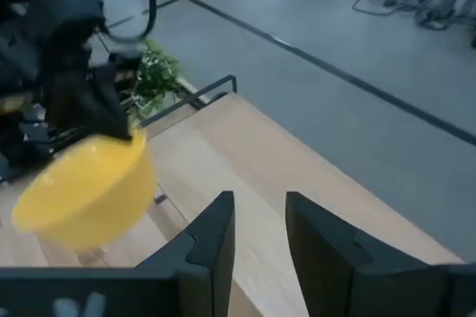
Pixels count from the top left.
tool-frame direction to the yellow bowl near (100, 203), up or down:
down
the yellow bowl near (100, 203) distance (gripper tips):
15.0 centimeters
